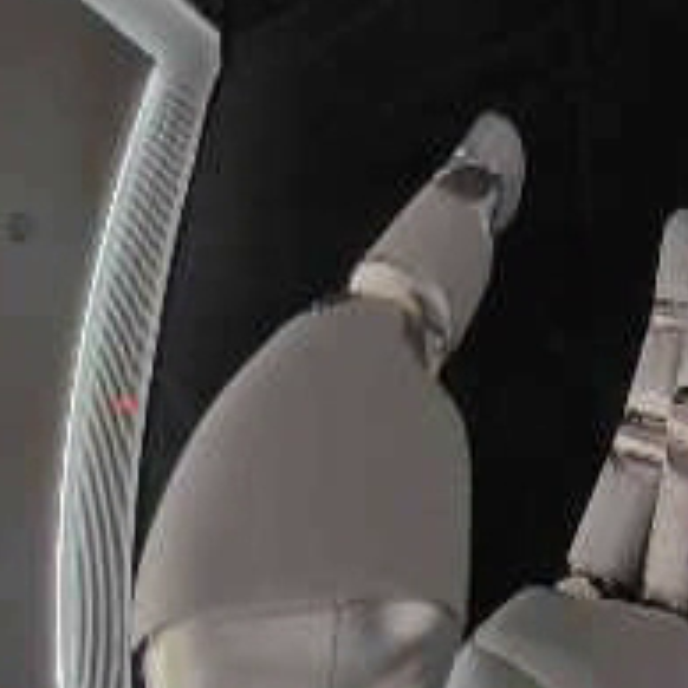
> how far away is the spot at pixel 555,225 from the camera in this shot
Maybe 2.2 ft.
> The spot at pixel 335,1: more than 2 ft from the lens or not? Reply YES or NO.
YES
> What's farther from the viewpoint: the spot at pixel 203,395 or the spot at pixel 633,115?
It would be the spot at pixel 203,395.
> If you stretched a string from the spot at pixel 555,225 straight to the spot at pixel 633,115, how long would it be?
Roughly 0.6 ft in a straight line.
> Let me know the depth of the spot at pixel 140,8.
The spot at pixel 140,8 sits about 5.2 ft away.
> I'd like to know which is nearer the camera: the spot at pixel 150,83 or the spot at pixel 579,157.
The closer one is the spot at pixel 579,157.
